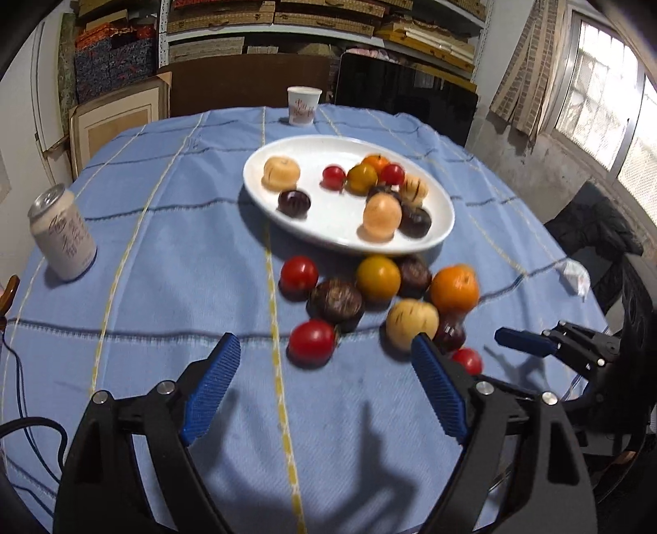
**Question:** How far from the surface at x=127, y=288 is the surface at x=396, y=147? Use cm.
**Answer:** 53.1

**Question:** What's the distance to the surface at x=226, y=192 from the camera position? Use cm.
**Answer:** 28.2

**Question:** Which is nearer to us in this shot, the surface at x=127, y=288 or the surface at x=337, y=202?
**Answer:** surface at x=127, y=288

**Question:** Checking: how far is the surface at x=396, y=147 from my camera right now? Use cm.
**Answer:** 48.2

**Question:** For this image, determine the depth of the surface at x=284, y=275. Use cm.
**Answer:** 19.4

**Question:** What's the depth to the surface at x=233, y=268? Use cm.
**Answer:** 21.4

